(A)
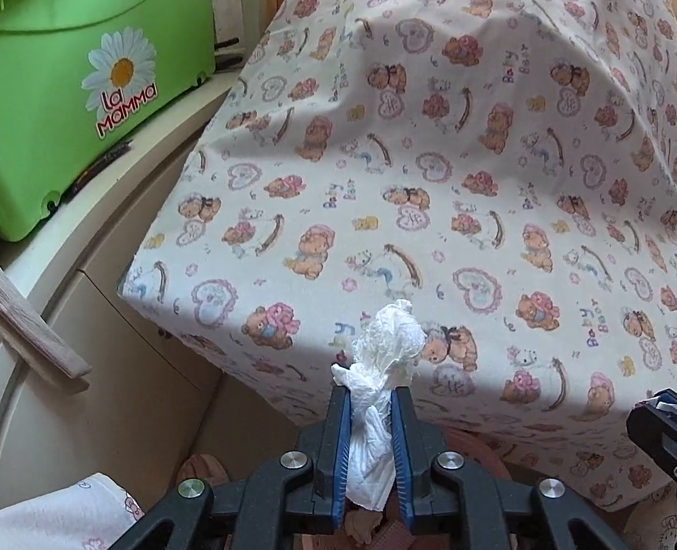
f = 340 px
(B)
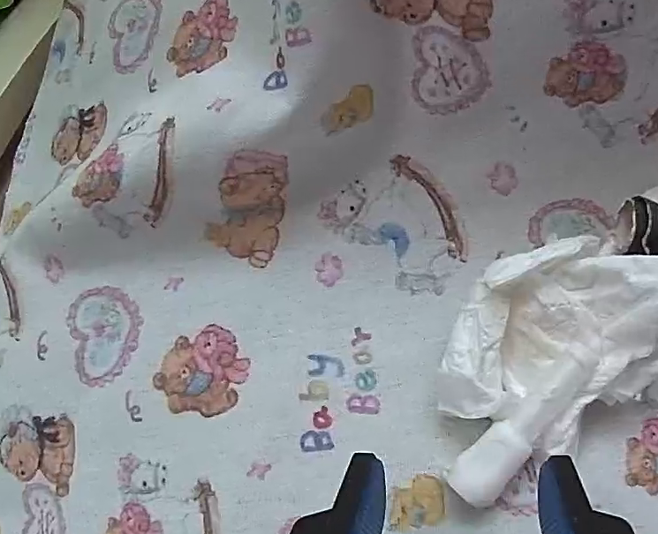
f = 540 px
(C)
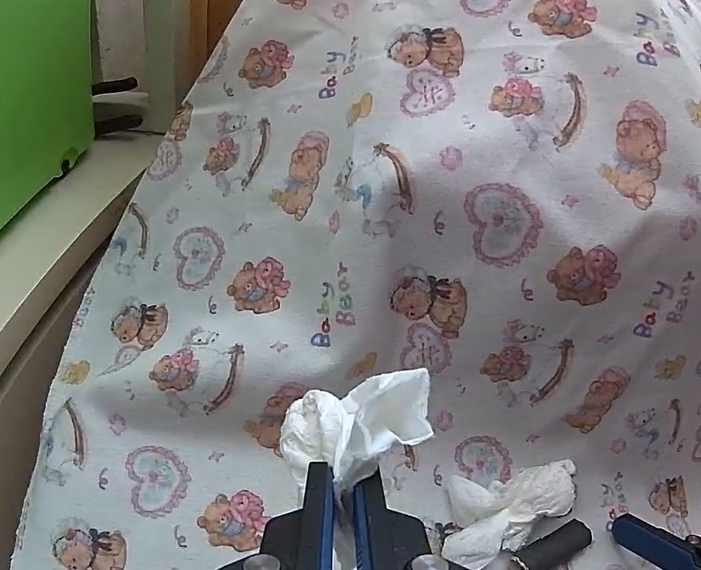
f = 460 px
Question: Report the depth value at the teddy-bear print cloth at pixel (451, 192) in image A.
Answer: The teddy-bear print cloth at pixel (451, 192) in image A has a depth from the camera of 26.0 cm.

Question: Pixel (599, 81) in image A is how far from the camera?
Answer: From the lens, pixel (599, 81) in image A is about 18.7 cm away.

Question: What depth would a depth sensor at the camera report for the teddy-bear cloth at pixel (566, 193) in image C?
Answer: The scene depth at the teddy-bear cloth at pixel (566, 193) in image C is 17.6 cm.

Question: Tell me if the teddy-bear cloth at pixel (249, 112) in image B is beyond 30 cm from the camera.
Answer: Nope

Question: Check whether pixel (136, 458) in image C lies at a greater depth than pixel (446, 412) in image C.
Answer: Nope

